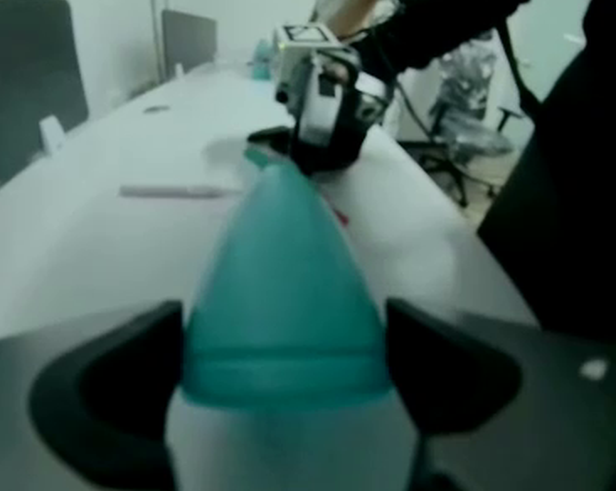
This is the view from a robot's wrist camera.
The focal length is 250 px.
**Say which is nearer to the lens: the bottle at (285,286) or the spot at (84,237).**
The bottle at (285,286)

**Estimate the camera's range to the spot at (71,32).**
Approx. 22.0 centimetres

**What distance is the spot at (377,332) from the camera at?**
Approx. 8.9 centimetres

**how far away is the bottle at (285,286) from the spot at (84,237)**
Approx. 21.7 centimetres

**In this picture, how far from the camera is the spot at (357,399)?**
Approx. 7.9 centimetres

